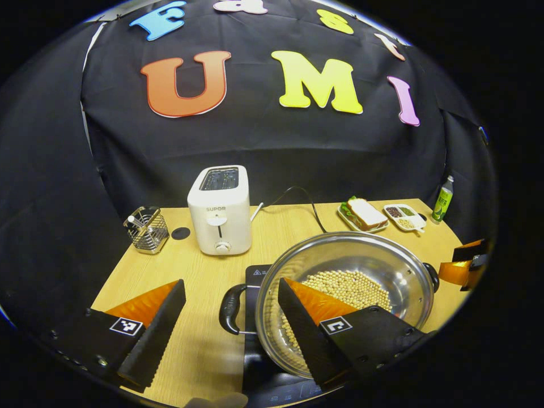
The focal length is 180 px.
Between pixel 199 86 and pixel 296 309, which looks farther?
pixel 199 86

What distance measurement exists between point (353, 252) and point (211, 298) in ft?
0.865

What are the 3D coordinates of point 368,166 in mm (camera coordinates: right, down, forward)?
(408, -171, 662)

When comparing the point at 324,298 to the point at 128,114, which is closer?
the point at 324,298

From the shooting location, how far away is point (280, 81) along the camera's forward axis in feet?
1.508

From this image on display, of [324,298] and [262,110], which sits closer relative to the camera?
[324,298]

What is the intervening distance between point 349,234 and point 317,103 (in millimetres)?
501

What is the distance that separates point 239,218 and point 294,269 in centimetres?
14.5

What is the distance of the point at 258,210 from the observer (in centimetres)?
53.8

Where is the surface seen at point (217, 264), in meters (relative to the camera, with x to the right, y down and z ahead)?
(-0.108, 0.143, 0.344)

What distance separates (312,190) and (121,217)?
76.5cm

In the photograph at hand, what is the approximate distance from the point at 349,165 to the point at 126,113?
2.690 feet

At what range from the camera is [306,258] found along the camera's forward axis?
260 mm

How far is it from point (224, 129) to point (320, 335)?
57.9cm

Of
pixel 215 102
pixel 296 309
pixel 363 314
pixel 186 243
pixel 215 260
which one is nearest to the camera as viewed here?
pixel 363 314

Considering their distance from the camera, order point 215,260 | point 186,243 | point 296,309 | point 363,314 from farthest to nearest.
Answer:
point 186,243
point 215,260
point 296,309
point 363,314

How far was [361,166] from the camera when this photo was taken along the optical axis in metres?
0.656

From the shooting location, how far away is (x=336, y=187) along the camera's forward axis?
0.677m

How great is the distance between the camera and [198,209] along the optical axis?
30.0cm

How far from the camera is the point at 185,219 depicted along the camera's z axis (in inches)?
19.12

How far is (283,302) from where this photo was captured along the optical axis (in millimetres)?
127

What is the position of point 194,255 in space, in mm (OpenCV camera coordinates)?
(-167, 131, 357)

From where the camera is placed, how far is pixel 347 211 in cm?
52.0
